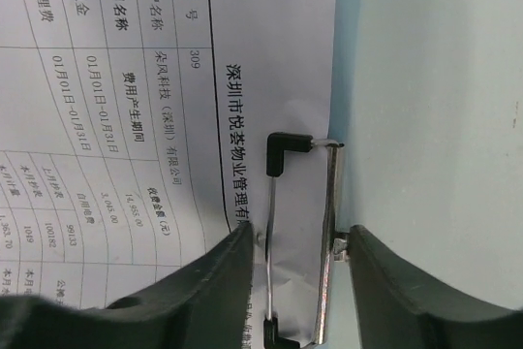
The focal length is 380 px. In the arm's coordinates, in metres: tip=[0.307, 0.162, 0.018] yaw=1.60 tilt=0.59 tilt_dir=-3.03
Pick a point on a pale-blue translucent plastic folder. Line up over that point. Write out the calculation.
Pale-blue translucent plastic folder: at (348, 73)
Spot straight below the gripper: (299, 221)
Gap right in the picture ≈ 0.019 m
Gap up in the picture ≈ 0.058 m
Picture right, in the arm's axes = (cos(yaw), sin(yaw)) = (cos(1.60), sin(1.60)) = (-0.029, 1.000)
Picture up, in the arm's axes = (-sin(yaw), cos(yaw)) = (-1.000, -0.029)
Move = gap right × picture right + gap up × picture up = 0.019 × (-0.029, 1.000) + 0.058 × (-1.000, -0.029) = (-0.059, 0.017) m
Target = tip + move = (0.307, 0.162) + (-0.059, 0.017) = (0.248, 0.179) m
Length of the move = √((-0.059)² + 0.017²) = 0.061 m
Lined up to begin with (within 0.02 m)? 0.061 ≥ 0.02, so no
